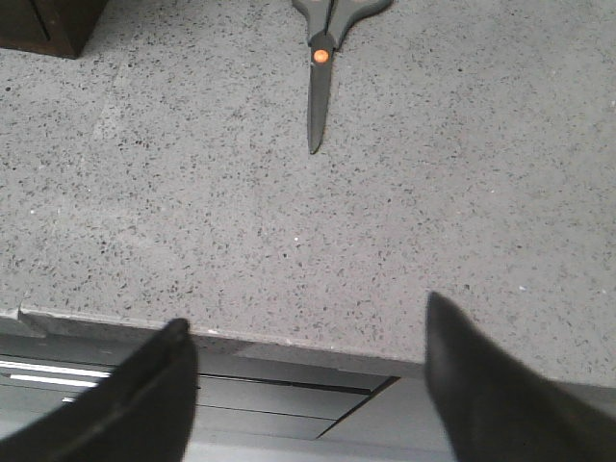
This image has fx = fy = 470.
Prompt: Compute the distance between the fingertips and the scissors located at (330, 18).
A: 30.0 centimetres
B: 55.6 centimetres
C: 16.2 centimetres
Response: A: 30.0 centimetres

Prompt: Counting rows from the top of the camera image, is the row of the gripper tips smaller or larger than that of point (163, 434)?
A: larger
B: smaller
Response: B: smaller

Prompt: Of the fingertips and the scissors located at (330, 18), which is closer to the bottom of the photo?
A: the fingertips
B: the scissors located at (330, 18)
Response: A: the fingertips

